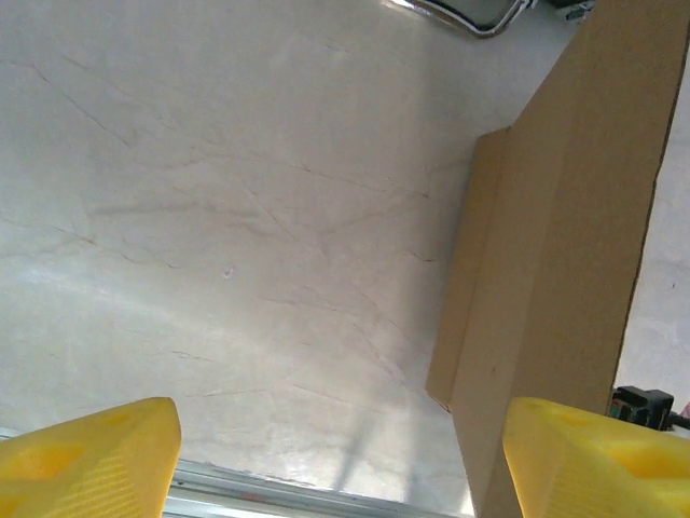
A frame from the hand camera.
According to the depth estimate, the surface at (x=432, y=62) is 0.295 m from the camera.
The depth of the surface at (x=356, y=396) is 0.371 m.
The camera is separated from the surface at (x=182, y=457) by 0.340 m.
